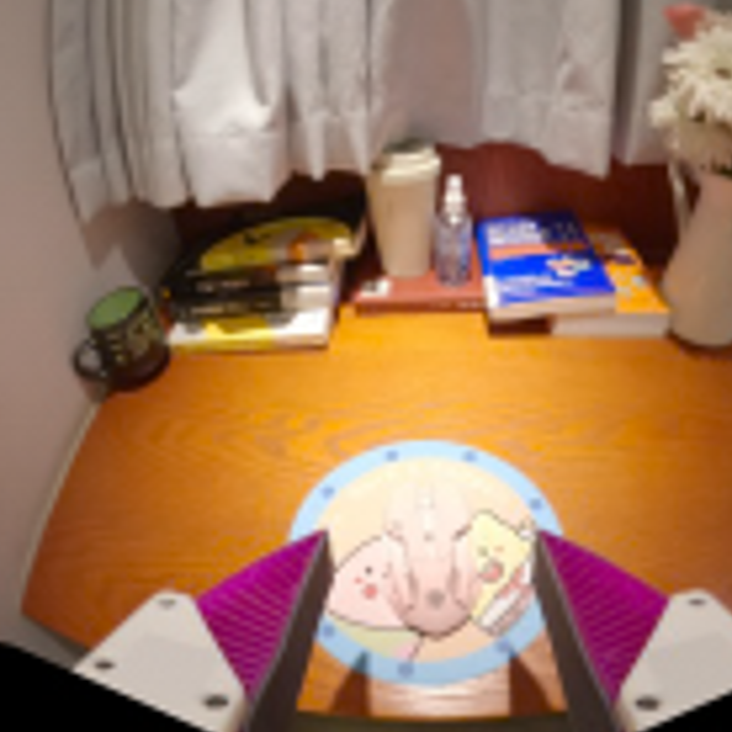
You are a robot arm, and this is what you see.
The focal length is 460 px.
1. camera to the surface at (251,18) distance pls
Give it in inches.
12.6
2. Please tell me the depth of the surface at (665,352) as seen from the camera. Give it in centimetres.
45.6
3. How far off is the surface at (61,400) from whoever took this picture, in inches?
17.8
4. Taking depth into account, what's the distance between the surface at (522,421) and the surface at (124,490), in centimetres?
40.6
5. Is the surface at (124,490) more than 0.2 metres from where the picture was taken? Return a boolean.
true
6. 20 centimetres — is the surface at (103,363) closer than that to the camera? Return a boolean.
false
